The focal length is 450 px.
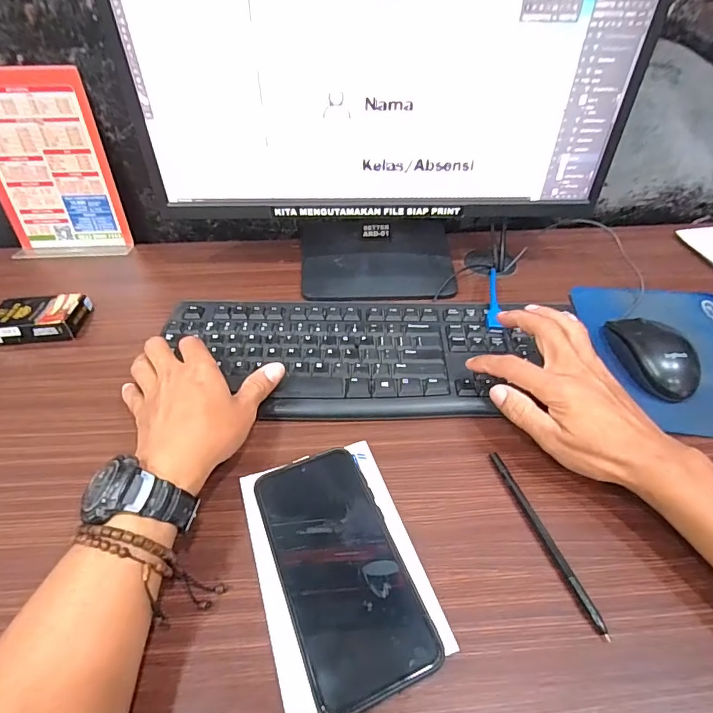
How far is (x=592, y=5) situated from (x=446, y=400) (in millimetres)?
373

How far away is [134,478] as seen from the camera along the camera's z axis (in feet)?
0.870

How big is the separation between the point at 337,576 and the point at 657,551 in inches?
8.98

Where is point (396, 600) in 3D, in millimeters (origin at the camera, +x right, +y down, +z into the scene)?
(25, 155, 283)

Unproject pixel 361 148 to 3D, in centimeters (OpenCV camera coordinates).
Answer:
(0.5, -22.1, 47.7)

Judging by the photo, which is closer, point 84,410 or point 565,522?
point 565,522

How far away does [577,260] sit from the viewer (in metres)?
0.594

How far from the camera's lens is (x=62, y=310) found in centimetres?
49.0

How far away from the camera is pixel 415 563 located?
1.013 ft

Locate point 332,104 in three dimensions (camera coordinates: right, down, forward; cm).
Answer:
(-2.5, -25.2, 44.9)

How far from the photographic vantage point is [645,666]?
0.270 m

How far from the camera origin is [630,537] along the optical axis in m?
0.327

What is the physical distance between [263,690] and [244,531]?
0.100m

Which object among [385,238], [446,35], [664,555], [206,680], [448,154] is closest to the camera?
[206,680]

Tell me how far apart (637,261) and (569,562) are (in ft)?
1.627

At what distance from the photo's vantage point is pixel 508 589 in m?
0.302

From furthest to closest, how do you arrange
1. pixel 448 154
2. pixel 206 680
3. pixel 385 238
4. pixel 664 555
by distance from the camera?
1. pixel 385 238
2. pixel 448 154
3. pixel 664 555
4. pixel 206 680

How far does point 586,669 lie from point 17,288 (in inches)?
27.90

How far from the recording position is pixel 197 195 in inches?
20.16

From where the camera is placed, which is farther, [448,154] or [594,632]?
[448,154]

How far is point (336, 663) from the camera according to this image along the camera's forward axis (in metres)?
0.260

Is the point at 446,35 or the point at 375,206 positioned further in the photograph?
the point at 375,206

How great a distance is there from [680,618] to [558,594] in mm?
75
